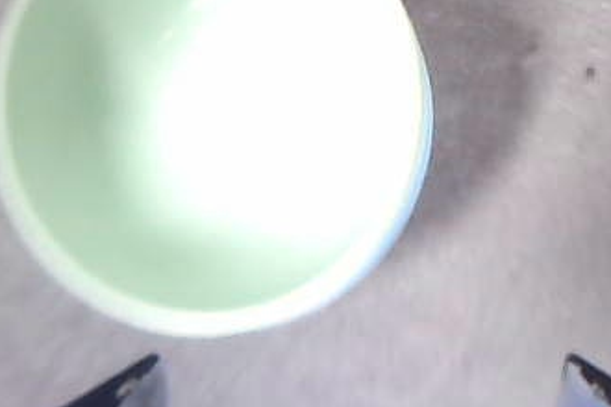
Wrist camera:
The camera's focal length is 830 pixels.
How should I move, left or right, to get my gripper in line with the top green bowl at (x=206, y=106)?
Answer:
Left for the top green bowl at (x=206, y=106).
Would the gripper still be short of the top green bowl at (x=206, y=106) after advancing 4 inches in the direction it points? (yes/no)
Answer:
yes
